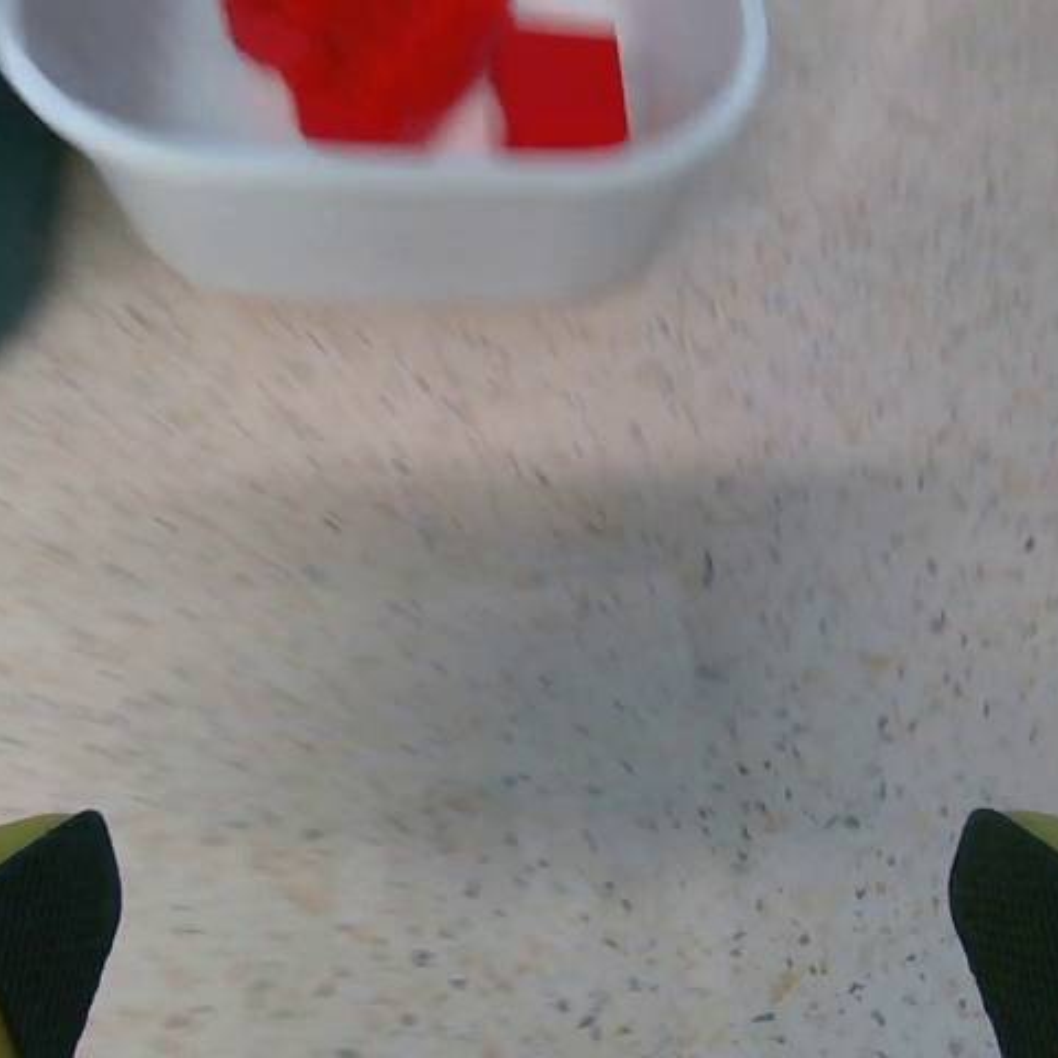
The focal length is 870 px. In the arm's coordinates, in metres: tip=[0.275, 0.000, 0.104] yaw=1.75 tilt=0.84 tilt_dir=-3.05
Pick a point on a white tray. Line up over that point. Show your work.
White tray: at (144, 82)
Where the gripper would land: (492, 869)
Gap right in the picture ≈ -0.097 m
Gap up in the picture ≈ 0.203 m
Picture right, in the arm's axes = (cos(yaw), sin(yaw)) = (cos(1.75), sin(1.75)) = (-0.178, 0.984)
Picture up, in the arm's axes = (-sin(yaw), cos(yaw)) = (-0.984, -0.178)
Move = gap right × picture right + gap up × picture up = -0.097 × (-0.178, 0.984) + 0.203 × (-0.984, -0.178) = (-0.182, -0.132) m
New position = tip + move = (0.275, 0.000) + (-0.182, -0.132) = (0.093, -0.132) m
Distance to move = √((-0.182)² + (-0.132)²) = 0.225 m
Already lined up (within 0.02 m)? 0.225 ≥ 0.02, so no
